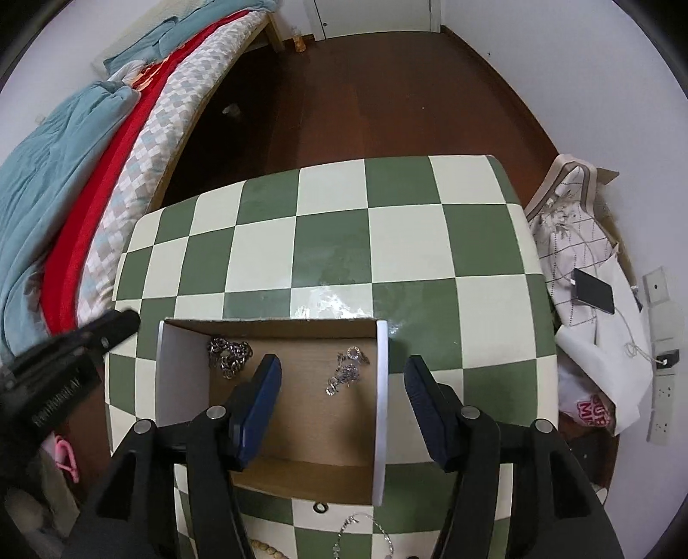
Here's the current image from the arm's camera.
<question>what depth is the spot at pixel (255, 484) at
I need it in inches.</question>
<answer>around 5.4 in</answer>
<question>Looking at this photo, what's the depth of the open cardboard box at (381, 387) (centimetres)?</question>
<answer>around 13.9 cm</answer>
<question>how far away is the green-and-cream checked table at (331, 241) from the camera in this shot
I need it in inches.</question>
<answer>around 9.8 in</answer>
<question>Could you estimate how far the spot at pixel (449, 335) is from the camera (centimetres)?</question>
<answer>around 20.5 cm</answer>
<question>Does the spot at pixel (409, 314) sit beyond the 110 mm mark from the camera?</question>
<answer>yes</answer>
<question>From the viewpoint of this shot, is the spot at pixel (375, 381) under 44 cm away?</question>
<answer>yes</answer>
